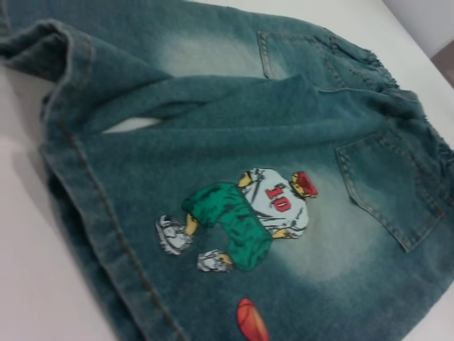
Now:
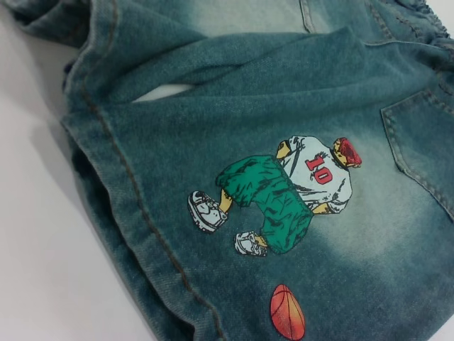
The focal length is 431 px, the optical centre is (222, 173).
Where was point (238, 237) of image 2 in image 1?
[201, 257]
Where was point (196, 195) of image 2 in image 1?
[163, 219]
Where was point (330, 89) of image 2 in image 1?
[287, 127]
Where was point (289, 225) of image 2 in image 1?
[251, 247]
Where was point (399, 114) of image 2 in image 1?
[352, 153]
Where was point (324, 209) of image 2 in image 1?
[283, 234]
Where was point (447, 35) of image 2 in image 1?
[397, 86]
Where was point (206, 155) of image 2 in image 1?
[173, 182]
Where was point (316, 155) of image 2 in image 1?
[276, 185]
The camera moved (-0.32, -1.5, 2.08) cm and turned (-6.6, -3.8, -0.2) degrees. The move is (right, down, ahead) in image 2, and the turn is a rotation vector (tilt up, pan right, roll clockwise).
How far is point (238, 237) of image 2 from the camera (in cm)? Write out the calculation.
Same point in image 1: (201, 257)
Lens distortion: small
Corrected for the turn = (201, 257) rotated by (6.6, 3.8, 0.2) degrees = (230, 206)
Disparity in y = 206 - 237 = -31 px
Pixels from centre = 206 - 173 = 33 px
Depth = (focal length * move down - pixels from centre * move ahead) / disparity = (431 * (-1.5) - 33 * 2.08) / (-31) = (-646.5 - 68.64) / (-31) = -715.14 / (-31) = 23.1 cm
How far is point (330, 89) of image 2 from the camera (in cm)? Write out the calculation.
Same point in image 1: (287, 127)
Lens distortion: small
Corrected for the turn = (287, 127) rotated by (6.6, 3.8, 0.2) degrees = (318, 75)
Disparity in y = 75 - 89 = -14 px
Pixels from centre = 75 - 173 = -98 px
Depth = (focal length * move down - pixels from centre * move ahead) / disparity = (431 * (-1.5) - (-98) * 2.08) / (-14) = (-646.5 - (-203.84)) / (-14) = -442.66 / (-14) = 31.6 cm
